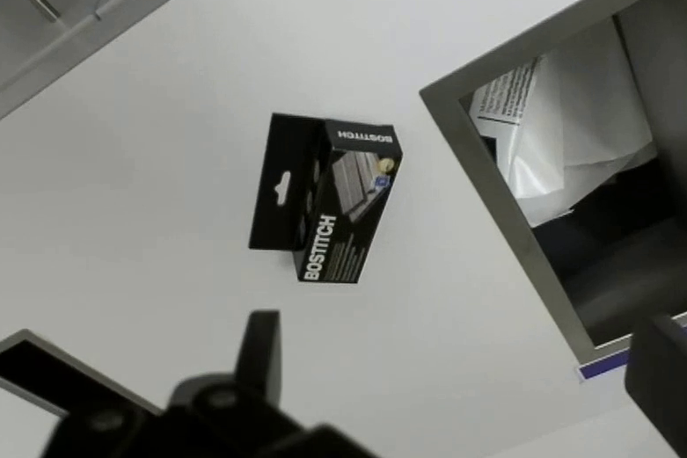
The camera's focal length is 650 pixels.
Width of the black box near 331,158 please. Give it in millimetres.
79

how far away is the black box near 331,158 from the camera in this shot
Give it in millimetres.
353

